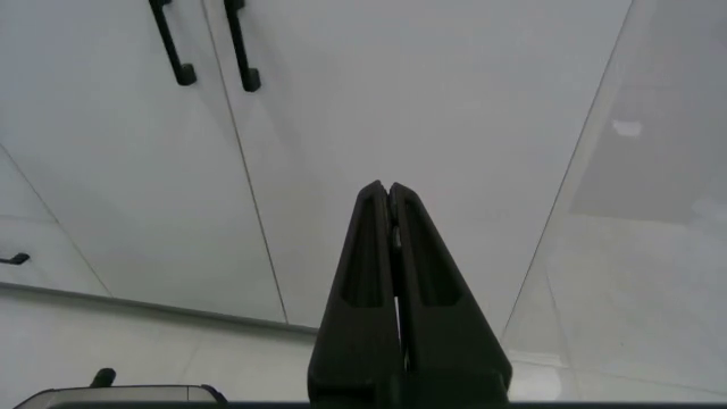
Q: Compute the depth of the double cabinet doors at x=432, y=125 in camera coordinates.
A: 41.2 centimeters
Q: How far away from the viewer does the spot at pixel x=561, y=52 sit?
A: 34.8 centimeters
Q: Find which of the spot at pixel x=677, y=136 and the spot at pixel x=604, y=26 lies farther from the camera.
A: The spot at pixel x=677, y=136
Q: please estimate depth for the spot at pixel x=604, y=195
A: 44.3 centimeters
Q: Which one is closer up, the spot at pixel x=682, y=109 or the spot at pixel x=631, y=174?
A: The spot at pixel x=682, y=109
Q: What's the distance to the spot at pixel x=333, y=41 from the camera position?
A: 37.0 centimeters
